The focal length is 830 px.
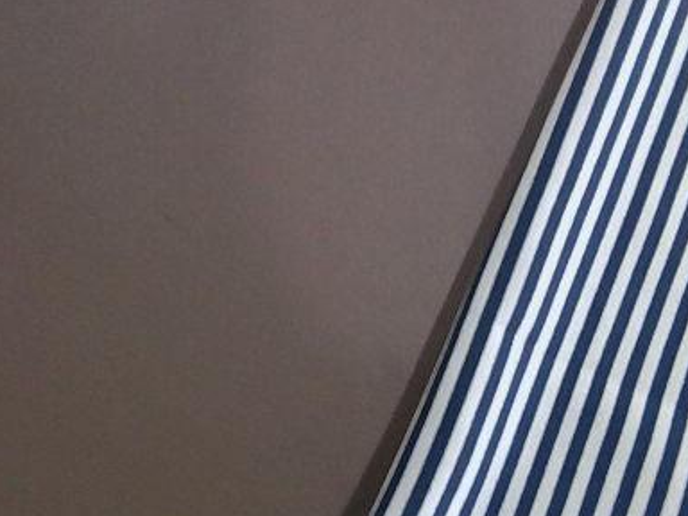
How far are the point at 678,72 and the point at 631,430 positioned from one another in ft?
0.281

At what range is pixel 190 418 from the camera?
18.9 cm

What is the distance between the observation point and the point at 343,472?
0.619 feet

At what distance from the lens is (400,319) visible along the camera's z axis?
7.64 inches

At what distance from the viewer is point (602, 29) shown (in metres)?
0.205

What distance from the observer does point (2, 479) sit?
18.6 centimetres

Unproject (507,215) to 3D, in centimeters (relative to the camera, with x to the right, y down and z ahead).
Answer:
(3.8, -1.0, 19.8)

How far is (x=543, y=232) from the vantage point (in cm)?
19.7

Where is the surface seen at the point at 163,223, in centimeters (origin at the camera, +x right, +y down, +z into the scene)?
(-4.3, -0.8, 19.6)

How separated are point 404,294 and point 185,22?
0.278ft

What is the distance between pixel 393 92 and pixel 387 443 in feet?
0.272

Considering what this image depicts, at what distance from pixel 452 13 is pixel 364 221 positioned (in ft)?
0.182

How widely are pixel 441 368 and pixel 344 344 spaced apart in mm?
23

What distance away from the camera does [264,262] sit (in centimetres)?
19.5

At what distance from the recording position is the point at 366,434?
0.623 ft

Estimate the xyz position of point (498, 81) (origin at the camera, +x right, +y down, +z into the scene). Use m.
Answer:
(0.037, -0.042, 0.203)

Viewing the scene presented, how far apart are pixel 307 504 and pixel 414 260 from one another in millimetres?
61

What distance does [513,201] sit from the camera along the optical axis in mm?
199
